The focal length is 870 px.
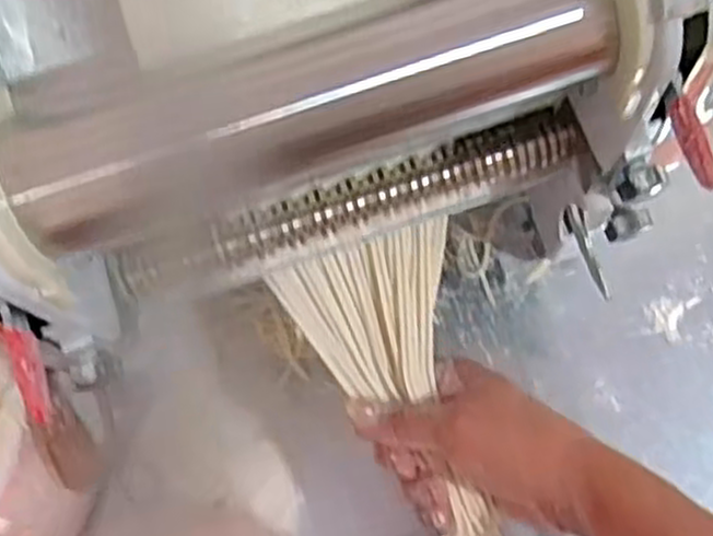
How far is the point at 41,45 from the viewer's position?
362 millimetres

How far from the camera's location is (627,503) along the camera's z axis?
0.424 metres

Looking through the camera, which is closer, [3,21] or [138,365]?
[3,21]

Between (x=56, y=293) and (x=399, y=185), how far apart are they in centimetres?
18.7

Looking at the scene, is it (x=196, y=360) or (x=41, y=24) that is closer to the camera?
(x=41, y=24)

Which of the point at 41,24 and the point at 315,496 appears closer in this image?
the point at 41,24

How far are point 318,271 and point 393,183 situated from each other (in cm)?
7.7

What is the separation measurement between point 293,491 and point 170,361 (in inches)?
5.01

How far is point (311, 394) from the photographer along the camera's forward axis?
0.654 m

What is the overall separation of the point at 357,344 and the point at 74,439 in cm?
24.8

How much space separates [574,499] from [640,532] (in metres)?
0.036

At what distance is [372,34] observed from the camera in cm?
36.0

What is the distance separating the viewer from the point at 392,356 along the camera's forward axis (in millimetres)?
506

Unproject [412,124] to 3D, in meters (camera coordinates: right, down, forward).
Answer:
(0.025, -0.063, 0.378)

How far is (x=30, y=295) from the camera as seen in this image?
335 millimetres

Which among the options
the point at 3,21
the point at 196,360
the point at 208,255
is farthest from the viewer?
the point at 196,360

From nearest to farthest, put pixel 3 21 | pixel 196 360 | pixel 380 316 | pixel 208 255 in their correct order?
pixel 3 21 → pixel 208 255 → pixel 380 316 → pixel 196 360

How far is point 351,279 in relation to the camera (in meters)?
0.505

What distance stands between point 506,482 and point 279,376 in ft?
0.759

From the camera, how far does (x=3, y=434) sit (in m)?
0.543

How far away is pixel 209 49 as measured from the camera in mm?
361

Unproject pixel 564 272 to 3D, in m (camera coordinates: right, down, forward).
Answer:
(0.155, 0.004, 0.637)

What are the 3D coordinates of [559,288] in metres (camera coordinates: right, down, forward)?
(0.151, 0.015, 0.638)
